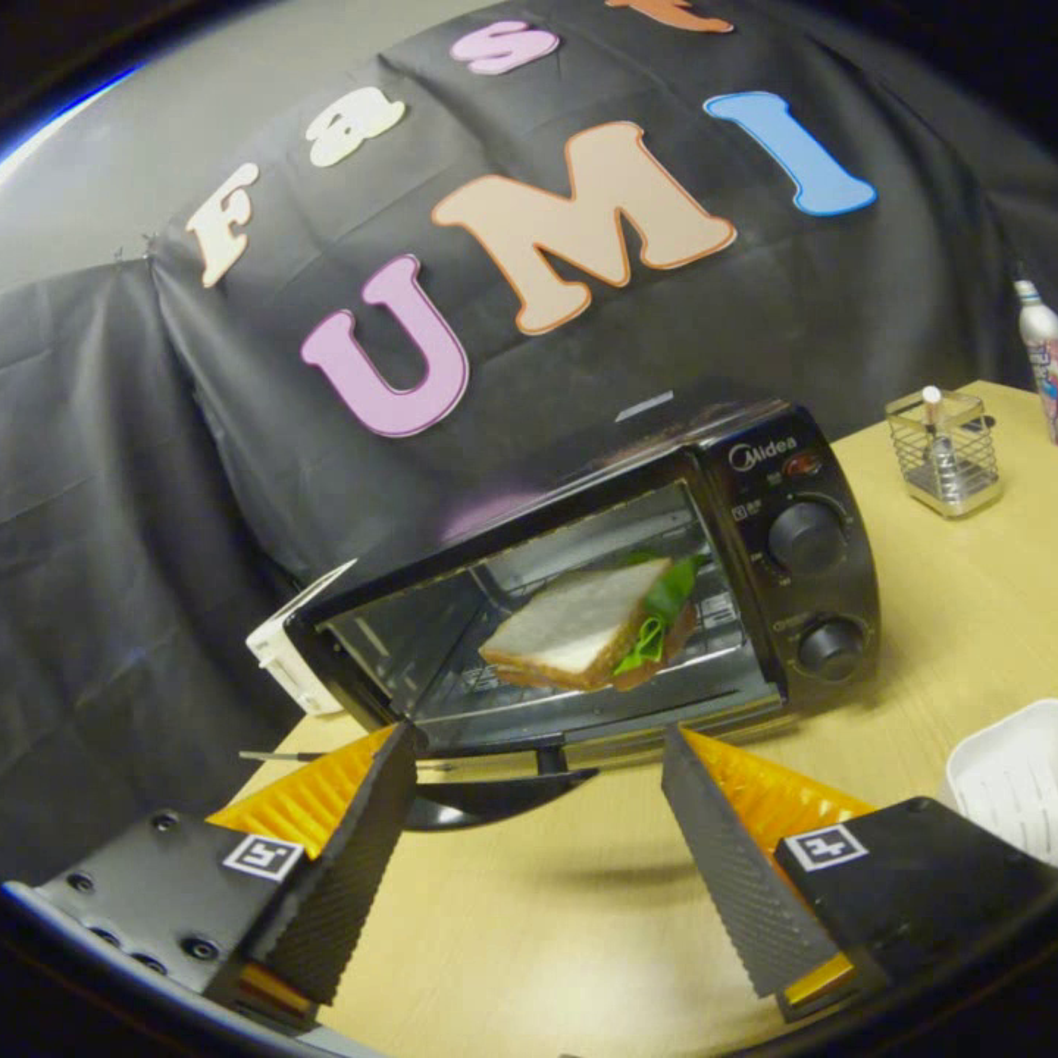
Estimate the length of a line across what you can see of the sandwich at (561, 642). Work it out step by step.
Actual span ≈ 12.7 cm
Edge pixels: (490, 664), (689, 603)
Span in the image = √((689 - 490)² + (664 - 603)²) = 208 px
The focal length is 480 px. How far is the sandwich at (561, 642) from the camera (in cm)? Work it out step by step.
Distance from the camera = focal length · actual span / span in the image = 480 · 12.7 / 208 = 29.3 cm
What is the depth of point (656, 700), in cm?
26.6
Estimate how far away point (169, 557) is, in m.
0.707
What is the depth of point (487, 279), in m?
0.609
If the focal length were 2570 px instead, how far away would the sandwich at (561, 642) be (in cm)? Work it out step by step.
Distance from the camera = focal length · actual span / span in the image = 2570 · 12.7 / 208 = 156.9 cm
